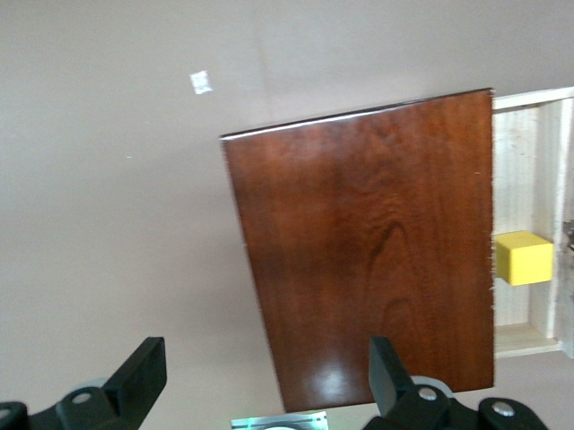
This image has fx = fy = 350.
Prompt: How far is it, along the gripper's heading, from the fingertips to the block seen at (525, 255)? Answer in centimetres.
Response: about 23.2 cm

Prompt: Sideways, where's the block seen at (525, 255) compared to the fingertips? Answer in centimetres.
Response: 27.9 cm to the right

